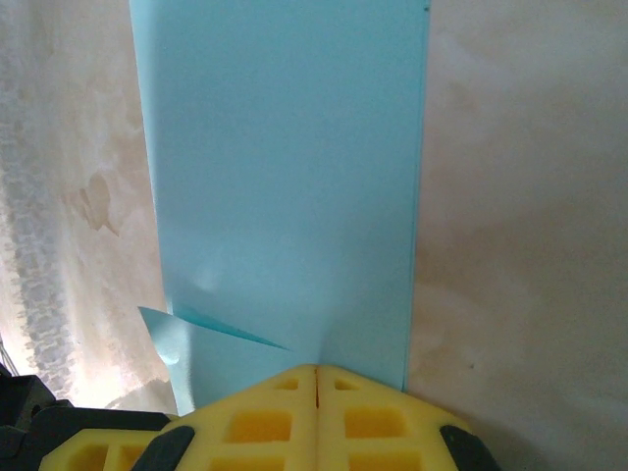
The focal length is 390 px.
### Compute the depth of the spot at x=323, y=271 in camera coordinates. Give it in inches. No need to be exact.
3 inches

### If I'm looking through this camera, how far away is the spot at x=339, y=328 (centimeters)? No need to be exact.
9 centimeters

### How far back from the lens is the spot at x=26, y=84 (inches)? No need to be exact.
9 inches

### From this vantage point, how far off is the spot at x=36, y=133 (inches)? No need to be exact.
9 inches

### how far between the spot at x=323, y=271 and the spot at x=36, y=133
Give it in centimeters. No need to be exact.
23 centimeters

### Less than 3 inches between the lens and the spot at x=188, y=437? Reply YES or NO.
YES

